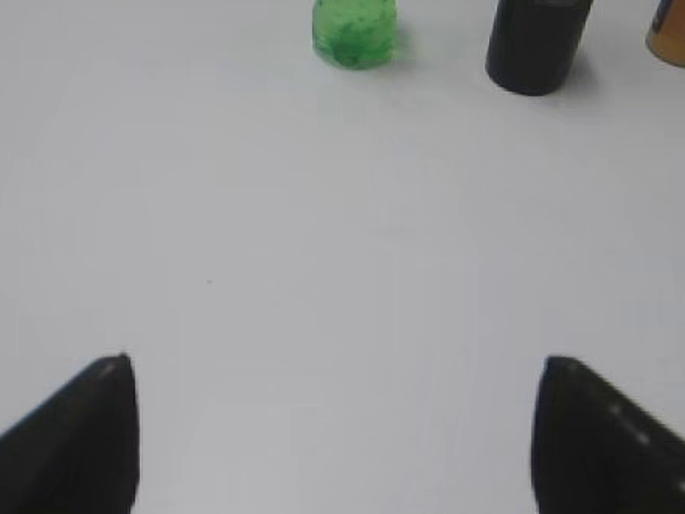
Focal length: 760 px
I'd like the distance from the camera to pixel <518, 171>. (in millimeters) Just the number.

456

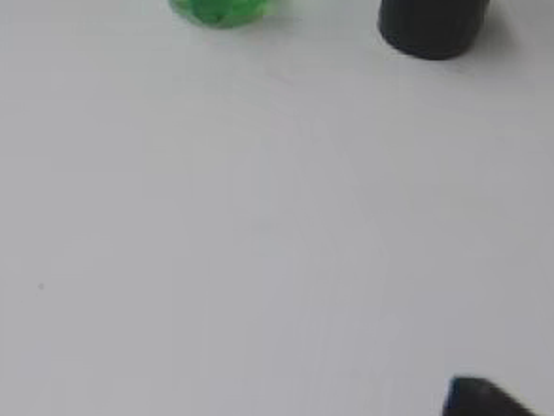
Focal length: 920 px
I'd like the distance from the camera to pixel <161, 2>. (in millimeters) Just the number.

533

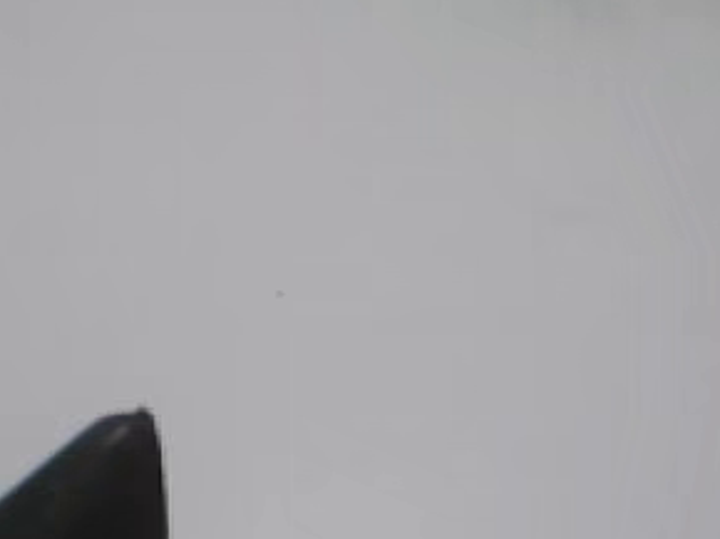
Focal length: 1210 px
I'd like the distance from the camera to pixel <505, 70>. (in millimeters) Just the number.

463

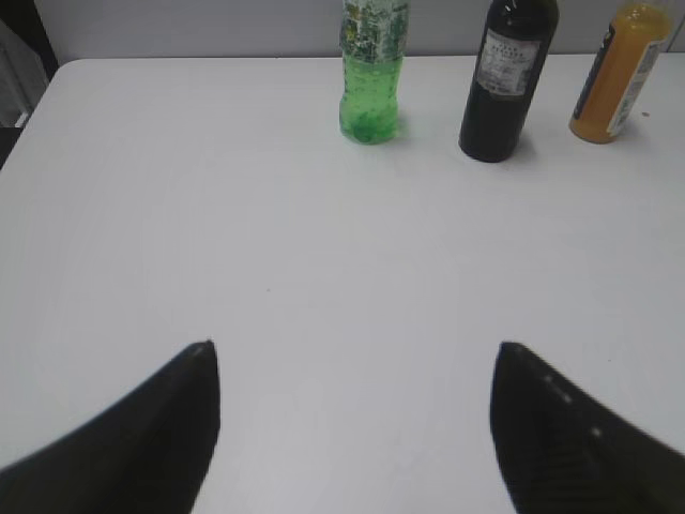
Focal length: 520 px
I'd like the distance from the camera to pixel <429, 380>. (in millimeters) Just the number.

342

